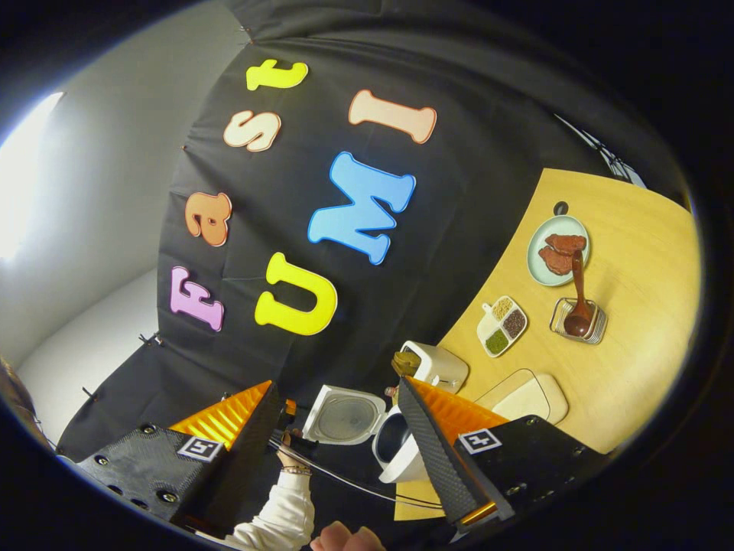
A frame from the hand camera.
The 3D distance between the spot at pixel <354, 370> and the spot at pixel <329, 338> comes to 21.5 centimeters.
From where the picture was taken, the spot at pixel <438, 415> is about 10.0 centimeters away.
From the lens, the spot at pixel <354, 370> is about 101.0 centimeters away.
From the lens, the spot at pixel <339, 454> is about 96.8 centimeters away.
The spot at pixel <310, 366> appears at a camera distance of 99.7 centimeters.
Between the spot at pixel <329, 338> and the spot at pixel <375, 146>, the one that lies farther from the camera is the spot at pixel <329, 338>.
